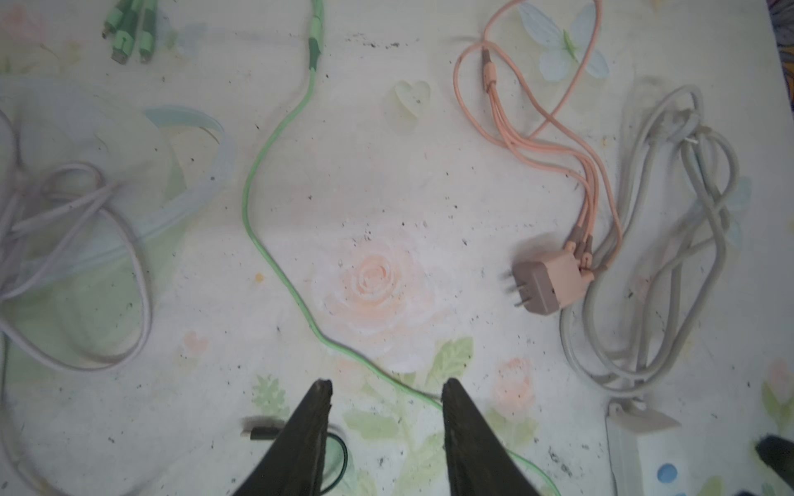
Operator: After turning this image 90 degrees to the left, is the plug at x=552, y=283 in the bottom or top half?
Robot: top
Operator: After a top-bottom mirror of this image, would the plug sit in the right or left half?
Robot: right
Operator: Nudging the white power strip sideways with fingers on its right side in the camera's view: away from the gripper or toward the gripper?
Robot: toward the gripper
